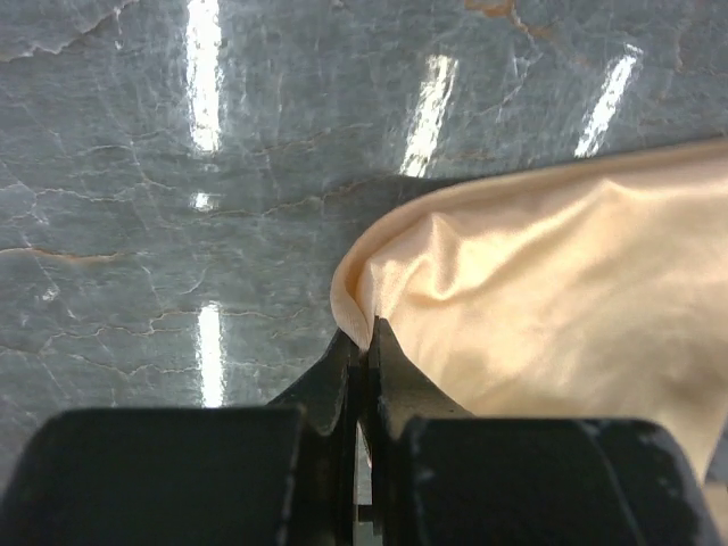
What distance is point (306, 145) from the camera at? Approximately 6.3 inches.
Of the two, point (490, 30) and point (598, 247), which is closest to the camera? Point (490, 30).
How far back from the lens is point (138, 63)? Approximately 5.5 inches.
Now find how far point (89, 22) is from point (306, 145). Approximately 2.9 inches.
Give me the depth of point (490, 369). Approximately 8.9 inches.
